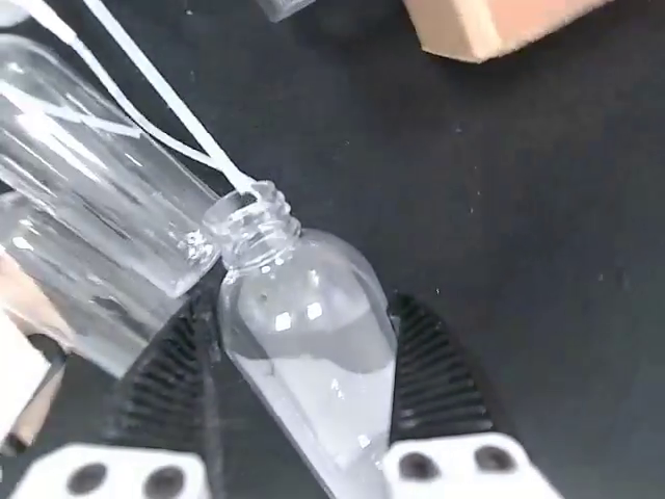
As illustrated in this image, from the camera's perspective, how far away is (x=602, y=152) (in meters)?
0.196

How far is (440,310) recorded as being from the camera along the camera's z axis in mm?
219

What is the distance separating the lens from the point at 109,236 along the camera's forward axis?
0.607ft

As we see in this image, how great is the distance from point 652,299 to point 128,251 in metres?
0.242

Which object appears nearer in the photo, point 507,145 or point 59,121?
point 59,121

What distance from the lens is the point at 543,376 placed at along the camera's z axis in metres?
0.241

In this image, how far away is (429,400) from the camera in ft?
0.305

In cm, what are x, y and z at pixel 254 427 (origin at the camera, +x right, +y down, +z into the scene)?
(-3.6, 9.1, 23.5)

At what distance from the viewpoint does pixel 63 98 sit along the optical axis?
0.164 metres

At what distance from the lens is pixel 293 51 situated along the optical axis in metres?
0.169

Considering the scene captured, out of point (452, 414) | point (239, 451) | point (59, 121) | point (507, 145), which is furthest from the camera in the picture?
point (239, 451)

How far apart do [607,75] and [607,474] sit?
0.228 m

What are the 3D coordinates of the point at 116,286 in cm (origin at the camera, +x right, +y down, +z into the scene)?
(-8.6, 1.7, 19.3)

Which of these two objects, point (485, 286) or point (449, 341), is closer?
point (449, 341)

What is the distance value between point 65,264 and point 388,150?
0.435 feet

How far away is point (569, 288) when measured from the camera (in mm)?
221

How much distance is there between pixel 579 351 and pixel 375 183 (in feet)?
0.459
